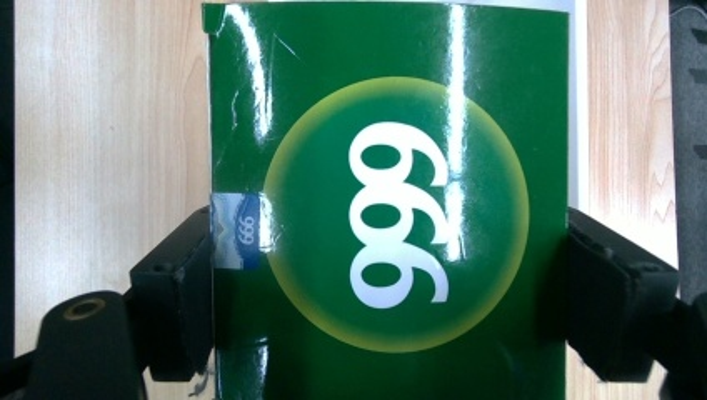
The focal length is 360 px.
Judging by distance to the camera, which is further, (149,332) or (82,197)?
(82,197)

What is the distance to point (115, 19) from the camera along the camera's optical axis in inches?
10.85

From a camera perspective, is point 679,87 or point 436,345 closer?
point 436,345

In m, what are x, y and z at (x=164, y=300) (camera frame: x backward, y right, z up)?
(-0.064, -0.034, -0.018)

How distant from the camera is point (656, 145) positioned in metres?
0.376

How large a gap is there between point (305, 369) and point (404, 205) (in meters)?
0.041

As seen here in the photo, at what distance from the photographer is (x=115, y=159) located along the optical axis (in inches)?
10.75

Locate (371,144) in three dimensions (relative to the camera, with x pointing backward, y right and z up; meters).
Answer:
(-0.076, 0.004, 0.012)

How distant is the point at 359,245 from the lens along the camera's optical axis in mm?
76

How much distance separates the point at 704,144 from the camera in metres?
1.213

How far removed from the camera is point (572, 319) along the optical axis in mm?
79

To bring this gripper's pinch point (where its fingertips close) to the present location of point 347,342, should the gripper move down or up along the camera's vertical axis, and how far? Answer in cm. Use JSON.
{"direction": "down", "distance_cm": 2.4}

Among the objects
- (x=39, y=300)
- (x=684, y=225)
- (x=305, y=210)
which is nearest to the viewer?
(x=305, y=210)

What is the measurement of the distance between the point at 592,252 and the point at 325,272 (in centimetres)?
5.4

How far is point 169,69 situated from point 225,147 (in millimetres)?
255

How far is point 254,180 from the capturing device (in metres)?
0.075

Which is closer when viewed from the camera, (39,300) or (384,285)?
(384,285)

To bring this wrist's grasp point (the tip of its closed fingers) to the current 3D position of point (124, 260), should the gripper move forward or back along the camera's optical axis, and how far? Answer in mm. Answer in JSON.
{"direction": "forward", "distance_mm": 160}

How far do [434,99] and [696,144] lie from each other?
5.272ft

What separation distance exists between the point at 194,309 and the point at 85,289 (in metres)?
0.263

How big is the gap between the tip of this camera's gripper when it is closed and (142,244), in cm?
23.6

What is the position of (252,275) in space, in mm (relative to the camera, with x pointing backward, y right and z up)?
(-76, -21, -16)

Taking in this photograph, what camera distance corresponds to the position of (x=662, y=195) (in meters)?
0.375

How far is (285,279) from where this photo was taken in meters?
0.076

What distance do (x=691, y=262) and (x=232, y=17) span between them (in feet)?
5.299

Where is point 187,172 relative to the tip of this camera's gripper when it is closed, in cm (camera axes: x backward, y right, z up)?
(-17.1, -13.8, 2.8)

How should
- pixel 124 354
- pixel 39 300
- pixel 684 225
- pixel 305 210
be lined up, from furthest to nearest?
1. pixel 684 225
2. pixel 39 300
3. pixel 305 210
4. pixel 124 354
